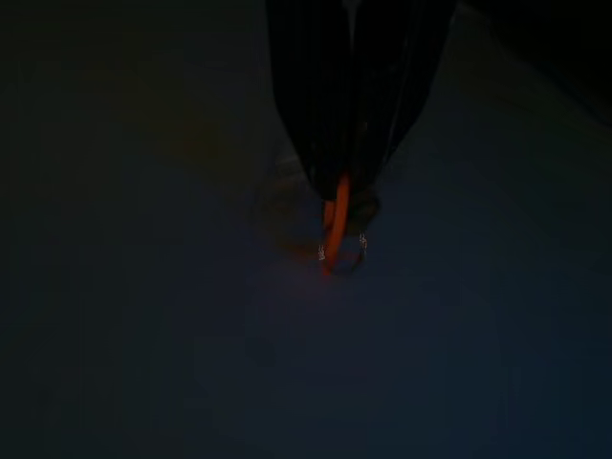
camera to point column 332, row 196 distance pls 9.5 centimeters
